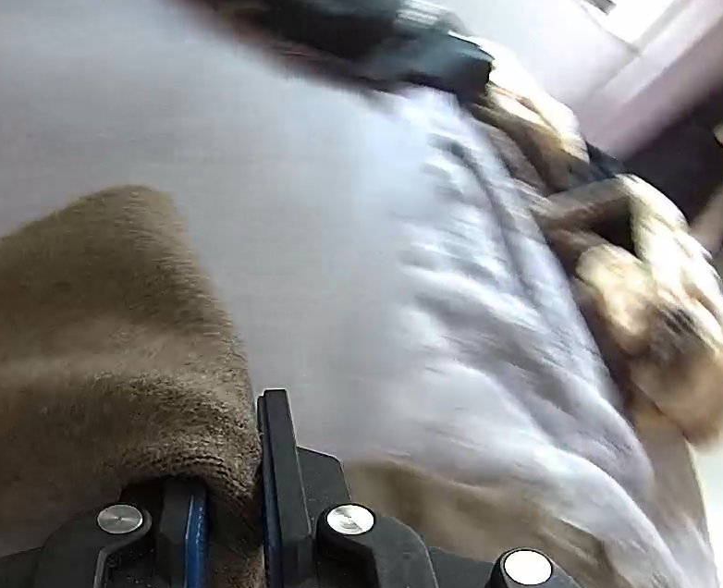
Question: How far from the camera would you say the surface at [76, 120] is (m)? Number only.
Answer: 0.269

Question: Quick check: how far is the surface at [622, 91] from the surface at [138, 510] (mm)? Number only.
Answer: 1882

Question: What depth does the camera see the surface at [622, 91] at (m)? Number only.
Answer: 1.601

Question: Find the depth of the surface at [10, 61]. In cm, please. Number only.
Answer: 25.0

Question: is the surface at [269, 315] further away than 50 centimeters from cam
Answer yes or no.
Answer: No

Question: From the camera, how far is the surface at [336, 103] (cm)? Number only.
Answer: 54.0

